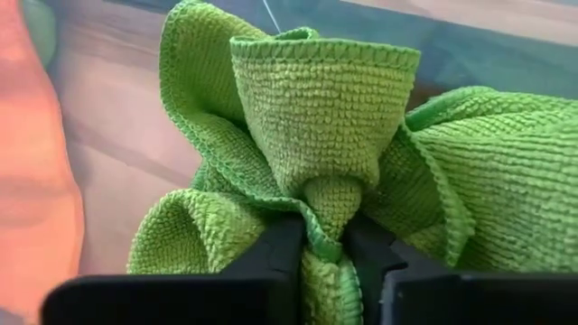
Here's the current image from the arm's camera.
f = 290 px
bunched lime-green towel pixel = (326, 135)
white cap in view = No
